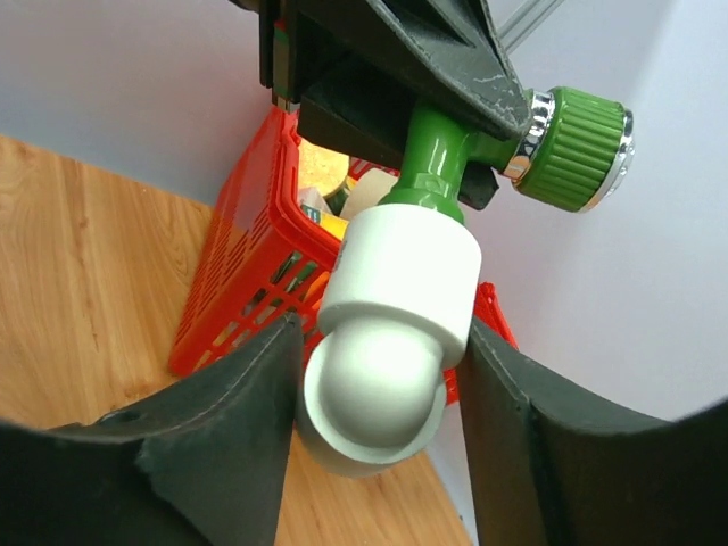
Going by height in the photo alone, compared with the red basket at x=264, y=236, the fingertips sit lower.
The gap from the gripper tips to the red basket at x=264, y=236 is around 256 millimetres.
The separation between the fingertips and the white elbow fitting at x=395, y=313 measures 35 millimetres.
